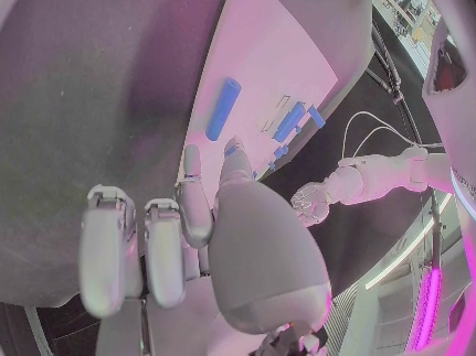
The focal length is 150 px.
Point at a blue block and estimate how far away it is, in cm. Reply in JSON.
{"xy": [231, 88], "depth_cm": 10.5}
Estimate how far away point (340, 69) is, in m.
0.24
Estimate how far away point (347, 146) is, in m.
0.61
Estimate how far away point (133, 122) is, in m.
0.09
